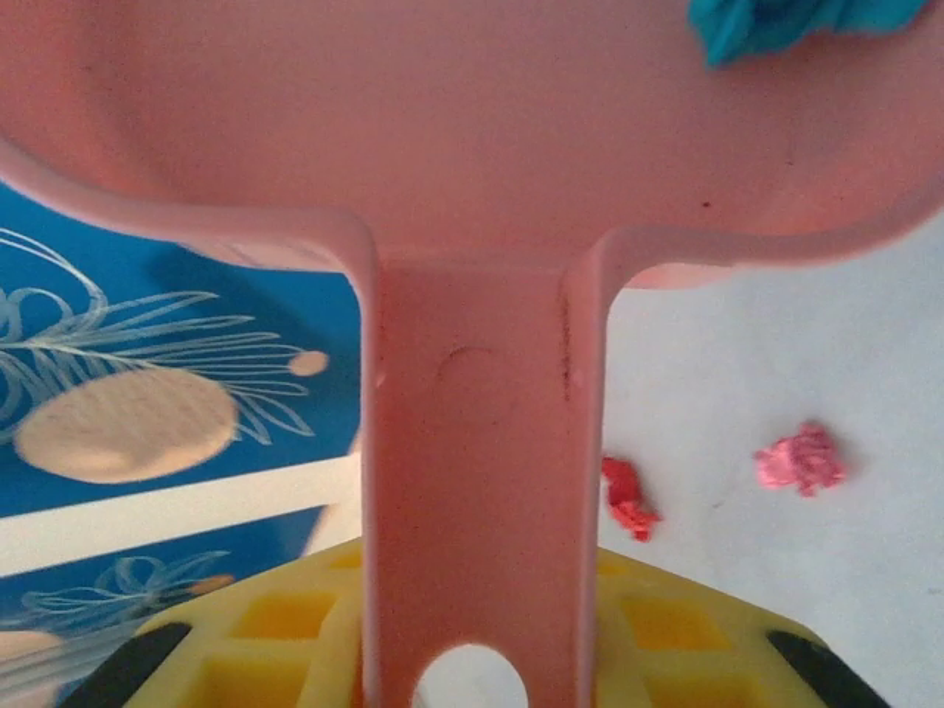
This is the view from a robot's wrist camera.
the pink scrap at x=804, y=460 - width (metres) = 0.051
depth to the pink dustpan (metres) = 0.099
true distance the pink dustpan at x=496, y=162 to the pink scrap at x=804, y=460 (metres) = 0.348
the pink scrap at x=804, y=460 camera range (metres) = 0.361
